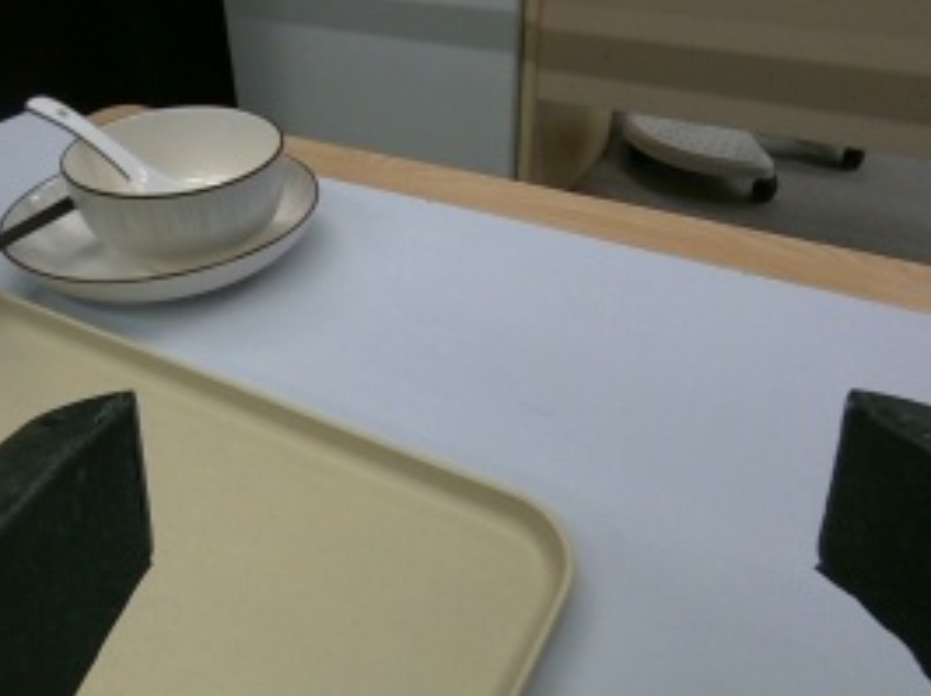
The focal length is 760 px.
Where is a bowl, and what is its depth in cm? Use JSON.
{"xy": [211, 145], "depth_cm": 43.9}
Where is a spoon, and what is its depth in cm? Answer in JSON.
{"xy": [68, 117], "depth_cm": 40.5}
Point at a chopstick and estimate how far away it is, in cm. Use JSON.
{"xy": [33, 222], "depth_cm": 41.4}
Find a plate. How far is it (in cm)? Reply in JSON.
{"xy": [99, 281], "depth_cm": 37.3}
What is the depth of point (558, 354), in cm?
36.2
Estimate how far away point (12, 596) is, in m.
0.066
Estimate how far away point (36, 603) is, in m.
0.070
